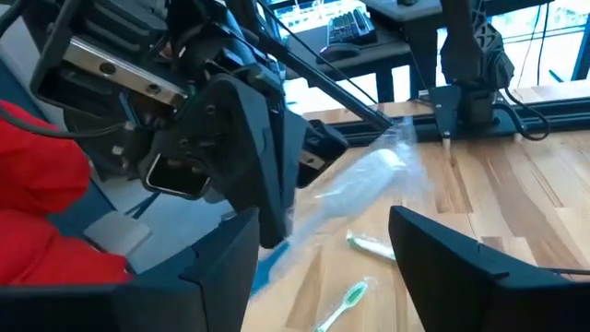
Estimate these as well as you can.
Measured from the camera, the closer of the spot at (11, 181) and the spot at (348, 255) is the spot at (348, 255).
Between the spot at (402, 259) and the spot at (557, 53), the greater distance from the camera belongs to the spot at (557, 53).
In terms of distance to the camera, between the spot at (111, 23) and the spot at (548, 116) the larger belongs to the spot at (548, 116).
The spot at (5, 222) has a depth from the camera of 465mm.
